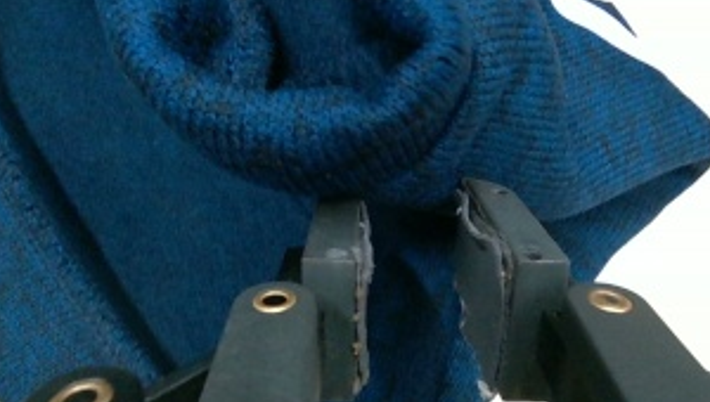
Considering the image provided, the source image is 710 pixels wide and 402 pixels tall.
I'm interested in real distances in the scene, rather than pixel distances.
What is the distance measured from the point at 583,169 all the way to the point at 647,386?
0.232 ft

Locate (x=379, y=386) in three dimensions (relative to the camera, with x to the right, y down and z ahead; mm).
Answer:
(6, 46, 128)

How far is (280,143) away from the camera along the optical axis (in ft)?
0.287

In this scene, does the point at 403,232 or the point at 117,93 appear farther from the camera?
the point at 117,93

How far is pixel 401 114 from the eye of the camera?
0.086m

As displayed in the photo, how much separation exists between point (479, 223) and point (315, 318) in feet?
0.124

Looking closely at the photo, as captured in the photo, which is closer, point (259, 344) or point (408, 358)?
point (259, 344)

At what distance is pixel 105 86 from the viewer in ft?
0.560

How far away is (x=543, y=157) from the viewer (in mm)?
107

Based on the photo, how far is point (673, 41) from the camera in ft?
0.653

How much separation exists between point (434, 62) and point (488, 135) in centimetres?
2.4

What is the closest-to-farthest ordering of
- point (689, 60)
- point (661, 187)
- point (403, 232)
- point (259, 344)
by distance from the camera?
point (259, 344) → point (403, 232) → point (661, 187) → point (689, 60)

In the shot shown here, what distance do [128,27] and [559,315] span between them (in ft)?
0.279

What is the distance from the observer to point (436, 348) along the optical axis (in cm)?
12.3

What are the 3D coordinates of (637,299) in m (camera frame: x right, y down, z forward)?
(0.039, 0.014, 0.071)

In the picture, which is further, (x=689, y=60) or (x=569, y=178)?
(x=689, y=60)

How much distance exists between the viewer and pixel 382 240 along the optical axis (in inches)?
4.92

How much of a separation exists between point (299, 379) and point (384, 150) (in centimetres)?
4.4

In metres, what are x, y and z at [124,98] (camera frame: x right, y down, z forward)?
(-0.075, -0.034, 0.169)

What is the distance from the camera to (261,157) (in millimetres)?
89

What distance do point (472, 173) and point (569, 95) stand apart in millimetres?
37

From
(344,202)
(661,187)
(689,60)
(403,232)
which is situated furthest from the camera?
(689,60)

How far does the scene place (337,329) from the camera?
79mm
